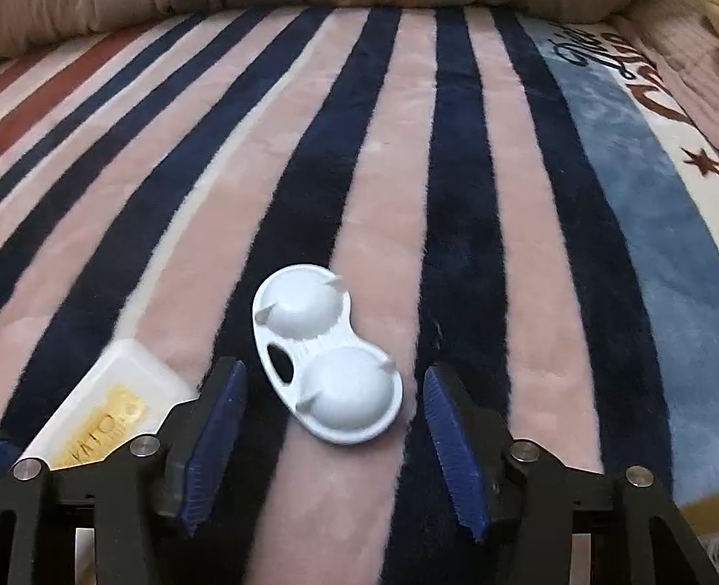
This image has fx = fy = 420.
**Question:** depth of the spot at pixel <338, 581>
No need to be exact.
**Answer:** 0.09 m

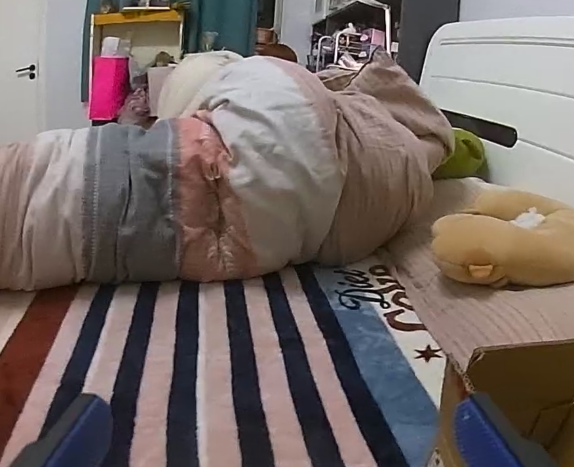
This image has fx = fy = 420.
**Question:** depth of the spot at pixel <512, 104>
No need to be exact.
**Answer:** 0.96 m

